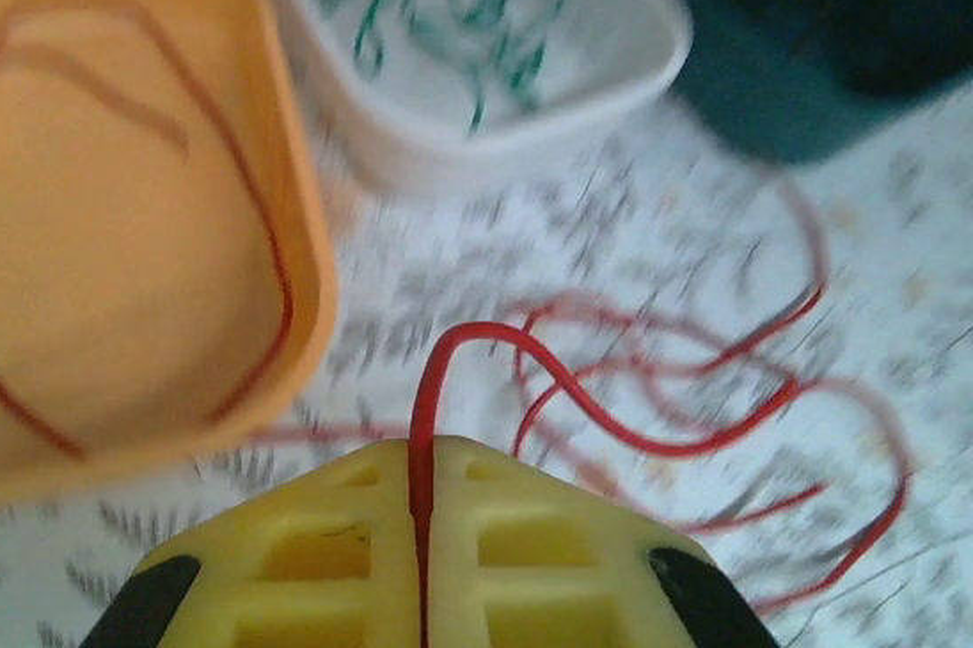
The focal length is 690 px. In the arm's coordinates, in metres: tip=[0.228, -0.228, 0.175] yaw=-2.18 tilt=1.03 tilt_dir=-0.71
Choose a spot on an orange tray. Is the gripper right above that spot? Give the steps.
Orange tray: at (302, 242)
Spot straight below the gripper: (345, 588)
Gap right in the picture ≈ -0.023 m
Gap up in the picture ≈ 0.102 m
Picture right, in the arm's axes = (cos(yaw), sin(yaw)) = (cos(-2.18), sin(-2.18)) = (-0.572, -0.820)
Picture up, in the arm's axes = (-sin(yaw), cos(yaw)) = (0.820, -0.572)
Move = gap right × picture right + gap up × picture up = -0.023 × (-0.572, -0.820) + 0.102 × (0.820, -0.572) = (0.097, -0.039) m
New position = tip + move = (0.228, -0.228) + (0.097, -0.039) = (0.325, -0.267) m
Length of the move = √(0.097² + (-0.039)²) = 0.105 m
Lined up (within 0.02 m)? 0.105 ≥ 0.02, so no
